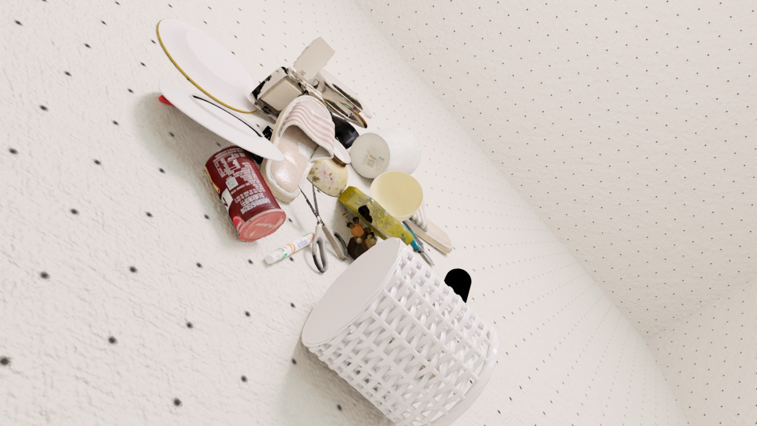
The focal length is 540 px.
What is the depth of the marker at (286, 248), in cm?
82.6
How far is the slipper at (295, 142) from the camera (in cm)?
97.7
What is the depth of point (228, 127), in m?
0.820
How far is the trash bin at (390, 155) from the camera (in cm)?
131.8
